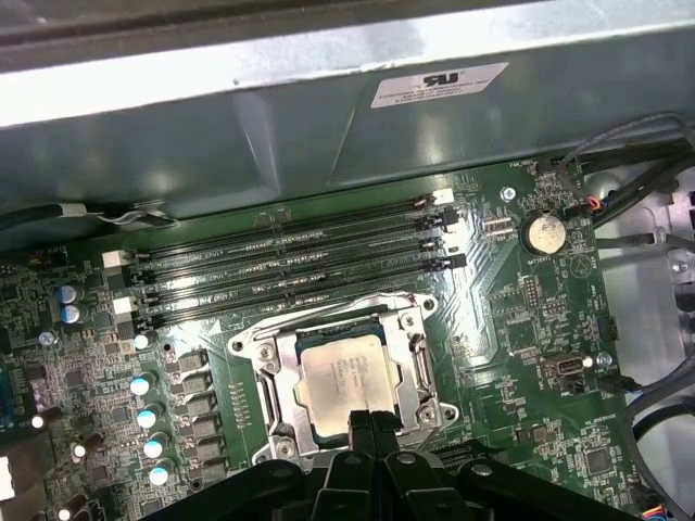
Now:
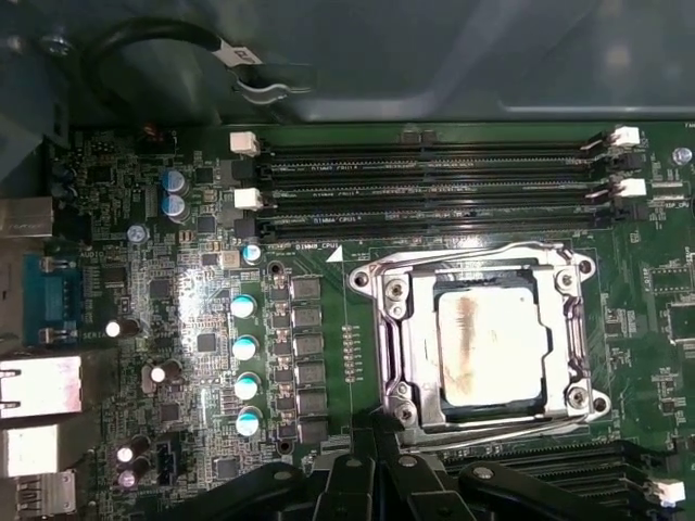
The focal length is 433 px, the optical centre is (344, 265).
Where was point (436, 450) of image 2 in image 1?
hidden
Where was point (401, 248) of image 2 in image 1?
[268, 314]
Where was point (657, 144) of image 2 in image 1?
[486, 186]
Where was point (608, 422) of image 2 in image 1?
[461, 427]
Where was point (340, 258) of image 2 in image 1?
[219, 330]
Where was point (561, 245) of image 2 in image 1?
[403, 292]
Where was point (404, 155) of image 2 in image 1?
[259, 238]
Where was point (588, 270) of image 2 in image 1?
[432, 307]
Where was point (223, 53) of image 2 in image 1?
[68, 214]
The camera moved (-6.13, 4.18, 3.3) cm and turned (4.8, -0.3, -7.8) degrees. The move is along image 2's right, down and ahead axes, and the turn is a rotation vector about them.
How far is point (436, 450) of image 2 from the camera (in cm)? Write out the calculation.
Match in image 1: hidden, so can't triangulate
Estimated depth ≈ 16.4 cm
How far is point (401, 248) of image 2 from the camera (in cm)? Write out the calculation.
Match in image 1: (268, 314)
Lens distortion: small
With the camera's turn undone = (268, 314) rotated by (-4.8, 0.3, 7.8) degrees = (261, 340)
Disparity in x = 261 - 401 = -140 px
Pixels from centre = 261 - 344 = -83 px
Depth = (focal length · move right - pixels from centre · move ahead) / disparity = (433 · (-6.13) - (-83) · 3.3) / (-140) = (-2654.29 - (-273.9)) / (-140) = -2380.39 / (-140) = 17.0 cm
